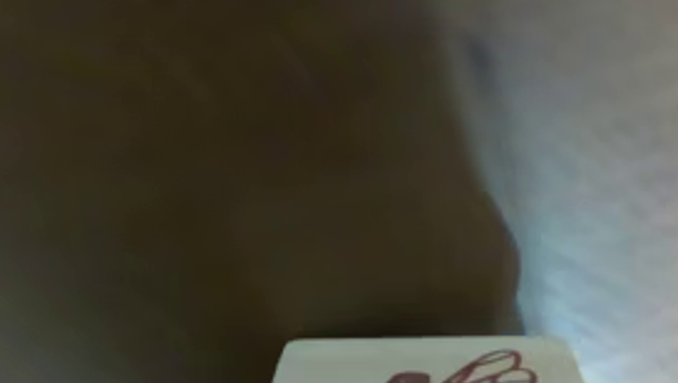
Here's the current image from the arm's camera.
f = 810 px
What's the depth of the spot at pixel column 95, row 31 in this frame in mm?
72
Depth to the spot at pixel column 227, row 319, please. I need it in mm.
86
What's the depth to the spot at pixel column 540, row 55 in mm?
80
What distance is the spot at pixel column 614, row 73 from the camera at in mm?
82
The spot at pixel column 614, row 73 is how far from the spot at pixel column 567, row 284 in mm?
26
the depth at the spot at pixel column 415, row 302 in mm?
90
How far from the spot at pixel column 227, row 319 is the spot at pixel column 415, row 302 in mm?
21
what is distance of the spot at pixel column 420, row 332 to the camera
I need it in mm.
92
